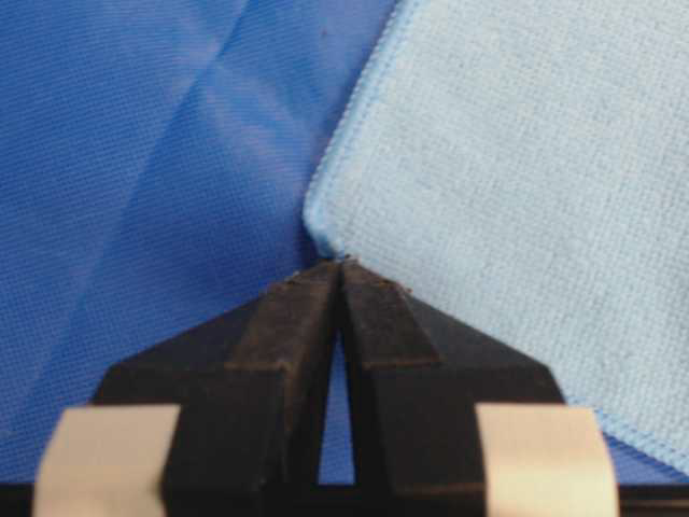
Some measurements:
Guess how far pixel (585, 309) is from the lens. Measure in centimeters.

16.1 cm or so.

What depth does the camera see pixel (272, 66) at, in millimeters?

Close to 175 mm.

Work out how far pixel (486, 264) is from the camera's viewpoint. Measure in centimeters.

Somewhere near 16.3 cm.

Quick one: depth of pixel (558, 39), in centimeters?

Maybe 17.4 cm.

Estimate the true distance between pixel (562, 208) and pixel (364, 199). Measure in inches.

My estimate is 1.9 in.

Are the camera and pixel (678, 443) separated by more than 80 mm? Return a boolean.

true

